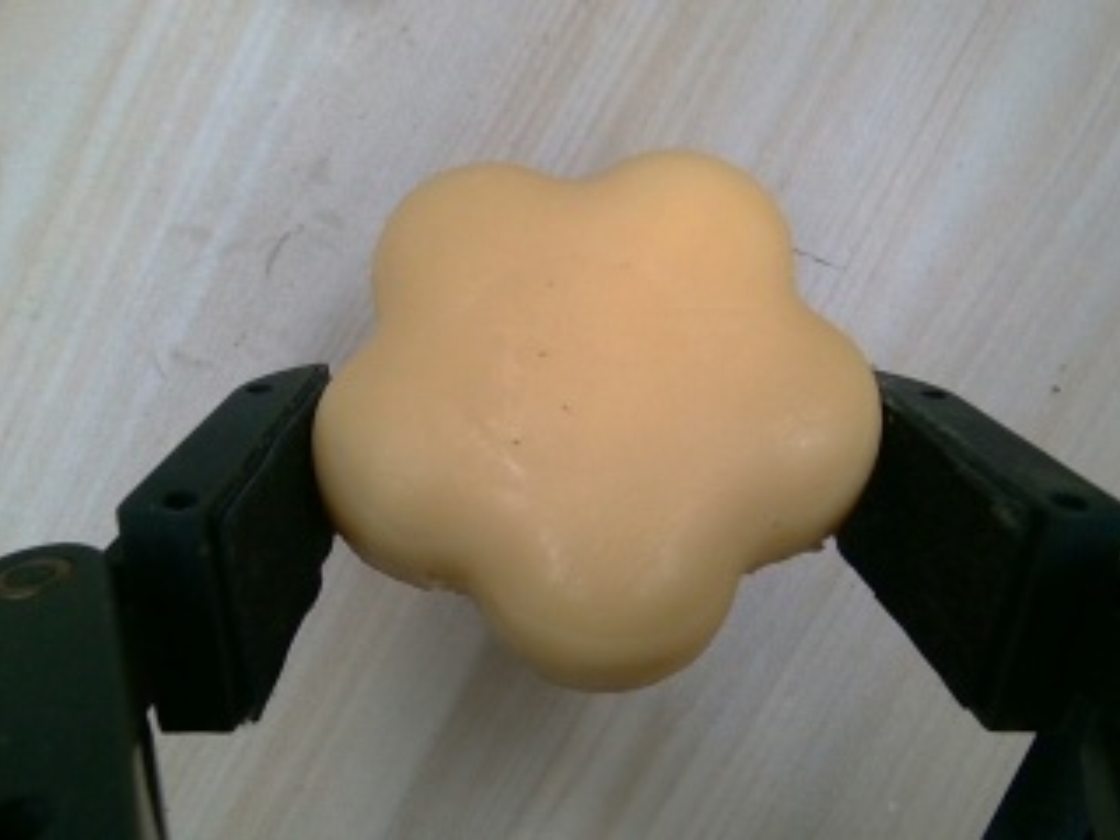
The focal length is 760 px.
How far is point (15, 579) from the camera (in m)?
0.068
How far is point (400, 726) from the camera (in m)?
0.147
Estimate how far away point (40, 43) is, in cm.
14.6
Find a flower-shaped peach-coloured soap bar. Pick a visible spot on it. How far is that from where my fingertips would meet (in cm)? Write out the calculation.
Where the fingertips would meet: pixel (608, 463), depth ~ 11.2 cm
Flower-shaped peach-coloured soap bar: pixel (596, 432), depth ~ 7.6 cm
Forward = object depth - fingertip depth = 7.6 - 11.2 = -3.6 cm
Right of the fingertips ~ -0.5 cm
Down from the fingertips ~ -0.5 cm
Distance = sqrt(forward**2 + right**2 + down**2) = sqrt((-3.6)**2 + (-0.5)**2 + (-0.5)**2) = 3.7 cm
